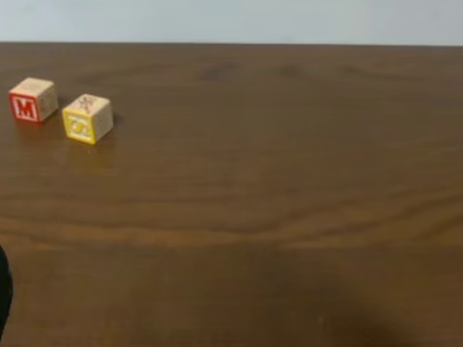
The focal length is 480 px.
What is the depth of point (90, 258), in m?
0.307
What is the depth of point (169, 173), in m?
0.385
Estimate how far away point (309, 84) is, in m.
0.521
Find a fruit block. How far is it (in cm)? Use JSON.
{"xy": [34, 103], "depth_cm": 42.5}
